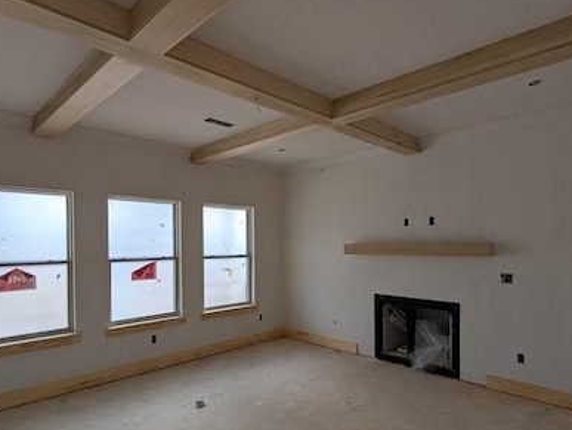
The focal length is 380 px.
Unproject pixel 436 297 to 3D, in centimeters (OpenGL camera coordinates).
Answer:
(181, -101, -451)

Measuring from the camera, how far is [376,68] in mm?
2915

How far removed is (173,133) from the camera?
14.7 feet

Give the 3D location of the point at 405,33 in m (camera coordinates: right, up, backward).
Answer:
(0.73, 1.08, -2.45)

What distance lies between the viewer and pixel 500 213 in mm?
4101

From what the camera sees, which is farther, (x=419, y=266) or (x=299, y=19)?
(x=419, y=266)

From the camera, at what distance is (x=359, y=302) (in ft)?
17.3

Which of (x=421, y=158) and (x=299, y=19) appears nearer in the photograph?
(x=299, y=19)

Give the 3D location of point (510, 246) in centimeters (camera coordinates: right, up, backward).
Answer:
(236, -35, -400)

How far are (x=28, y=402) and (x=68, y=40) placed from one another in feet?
11.0

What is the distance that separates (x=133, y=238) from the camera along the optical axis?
4701 millimetres

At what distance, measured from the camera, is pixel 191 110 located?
3.70 meters

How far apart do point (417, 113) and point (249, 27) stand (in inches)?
85.7

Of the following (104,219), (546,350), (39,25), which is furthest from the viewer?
(104,219)

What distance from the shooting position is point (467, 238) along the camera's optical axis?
4.32 m

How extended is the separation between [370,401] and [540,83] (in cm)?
318

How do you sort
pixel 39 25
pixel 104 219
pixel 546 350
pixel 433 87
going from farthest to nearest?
pixel 104 219 > pixel 546 350 > pixel 433 87 > pixel 39 25

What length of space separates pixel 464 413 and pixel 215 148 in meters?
3.97

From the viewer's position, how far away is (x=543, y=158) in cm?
385

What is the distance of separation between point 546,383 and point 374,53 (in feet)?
11.5

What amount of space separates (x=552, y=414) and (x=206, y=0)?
13.9 feet

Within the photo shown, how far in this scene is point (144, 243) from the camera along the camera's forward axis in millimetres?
4781

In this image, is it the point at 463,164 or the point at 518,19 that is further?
the point at 463,164
